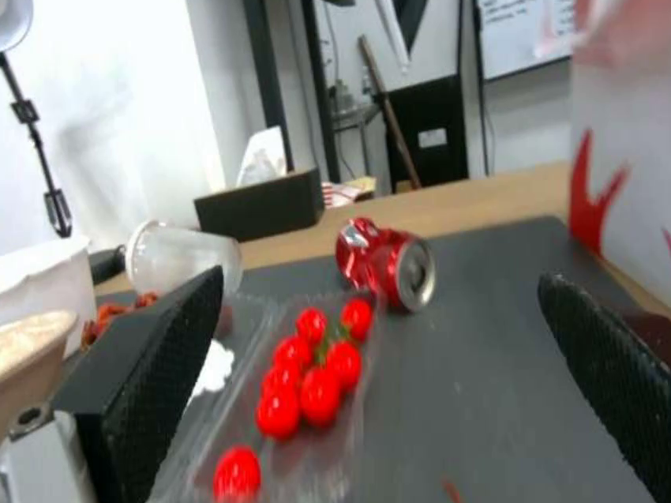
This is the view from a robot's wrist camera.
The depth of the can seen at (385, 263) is 36.9 cm.
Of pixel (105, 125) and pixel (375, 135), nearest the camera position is pixel (105, 125).
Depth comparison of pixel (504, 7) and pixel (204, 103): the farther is pixel (504, 7).
